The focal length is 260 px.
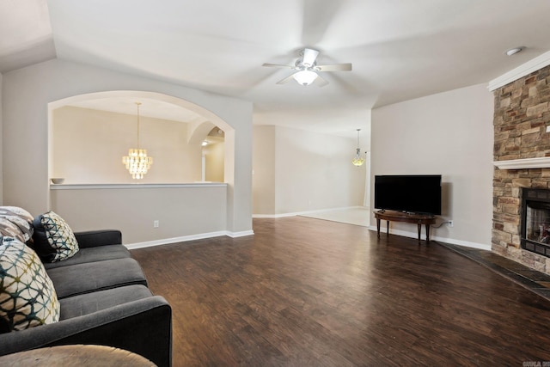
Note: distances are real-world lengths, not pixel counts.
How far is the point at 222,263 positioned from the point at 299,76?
2.66m

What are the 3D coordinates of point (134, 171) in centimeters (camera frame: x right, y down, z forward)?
(-308, -26, 566)

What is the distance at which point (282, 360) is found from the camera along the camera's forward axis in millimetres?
1674

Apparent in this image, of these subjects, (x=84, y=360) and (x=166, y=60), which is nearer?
(x=84, y=360)

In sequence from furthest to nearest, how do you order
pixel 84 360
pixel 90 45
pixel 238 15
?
pixel 90 45 > pixel 238 15 > pixel 84 360

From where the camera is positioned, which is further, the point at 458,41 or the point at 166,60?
the point at 166,60

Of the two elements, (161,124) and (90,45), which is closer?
(90,45)

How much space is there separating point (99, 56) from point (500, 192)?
6018 millimetres

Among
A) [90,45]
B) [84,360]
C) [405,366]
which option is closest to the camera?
[84,360]

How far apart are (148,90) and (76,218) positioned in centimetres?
220

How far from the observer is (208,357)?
1.70 meters

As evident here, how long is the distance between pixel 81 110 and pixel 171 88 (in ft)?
10.2

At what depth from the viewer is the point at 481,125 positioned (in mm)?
4266

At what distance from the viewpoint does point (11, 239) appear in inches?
58.2

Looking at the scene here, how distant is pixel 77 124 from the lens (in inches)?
229

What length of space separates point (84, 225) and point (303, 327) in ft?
12.0

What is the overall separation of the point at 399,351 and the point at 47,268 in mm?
2670

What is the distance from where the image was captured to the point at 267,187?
7762 mm

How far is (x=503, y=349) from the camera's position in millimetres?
1781

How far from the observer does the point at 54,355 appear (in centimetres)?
78

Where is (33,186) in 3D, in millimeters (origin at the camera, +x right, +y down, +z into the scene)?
(-3105, 33, 3320)

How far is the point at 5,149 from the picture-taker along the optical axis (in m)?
3.18

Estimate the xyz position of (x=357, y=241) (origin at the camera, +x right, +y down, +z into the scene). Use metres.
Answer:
(1.53, 1.07, 4.83)
